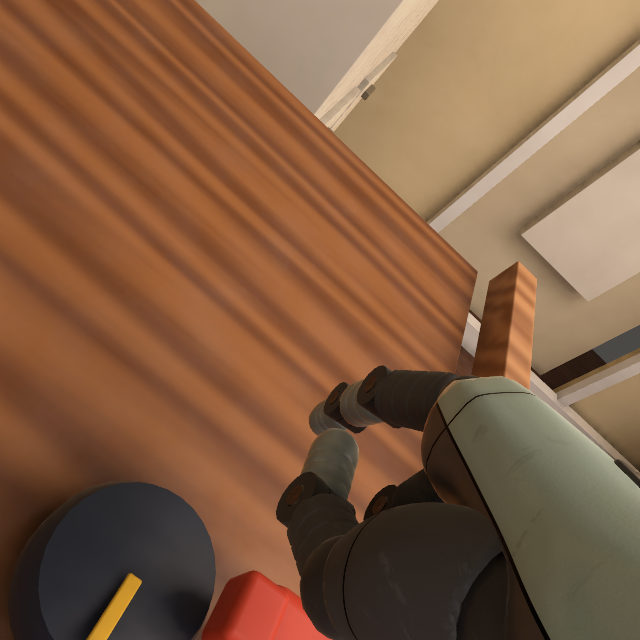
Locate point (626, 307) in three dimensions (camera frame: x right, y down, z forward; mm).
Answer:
(1253, -51, 2233)

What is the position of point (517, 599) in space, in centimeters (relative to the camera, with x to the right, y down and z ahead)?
(2.9, 4.1, 7.9)

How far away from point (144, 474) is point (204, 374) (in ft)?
0.224

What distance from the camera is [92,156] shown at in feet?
1.131

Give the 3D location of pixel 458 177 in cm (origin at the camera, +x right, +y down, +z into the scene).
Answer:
(50.7, -52.1, 199.8)

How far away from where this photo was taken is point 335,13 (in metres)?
0.738

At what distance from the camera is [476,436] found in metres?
0.113

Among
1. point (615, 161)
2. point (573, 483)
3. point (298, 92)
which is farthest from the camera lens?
point (615, 161)

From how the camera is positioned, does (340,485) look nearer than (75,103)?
Yes

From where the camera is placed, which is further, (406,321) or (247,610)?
(406,321)

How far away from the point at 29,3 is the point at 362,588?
17.44 inches

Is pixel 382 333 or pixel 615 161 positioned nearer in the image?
pixel 382 333

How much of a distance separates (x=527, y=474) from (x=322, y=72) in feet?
2.607

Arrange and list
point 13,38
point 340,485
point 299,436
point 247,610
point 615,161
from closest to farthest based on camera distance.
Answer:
point 340,485
point 247,610
point 299,436
point 13,38
point 615,161

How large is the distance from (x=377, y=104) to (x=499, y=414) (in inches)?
78.56

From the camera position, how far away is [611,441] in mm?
2470

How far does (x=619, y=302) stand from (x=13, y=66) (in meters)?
2.360

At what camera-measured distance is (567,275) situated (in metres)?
2.163

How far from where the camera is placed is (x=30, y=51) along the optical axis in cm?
35.9

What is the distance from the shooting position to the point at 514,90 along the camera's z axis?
5.805ft

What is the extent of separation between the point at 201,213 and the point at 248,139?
11.3cm

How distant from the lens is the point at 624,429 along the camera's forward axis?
240.7 cm

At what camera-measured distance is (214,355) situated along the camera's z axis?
0.323 meters
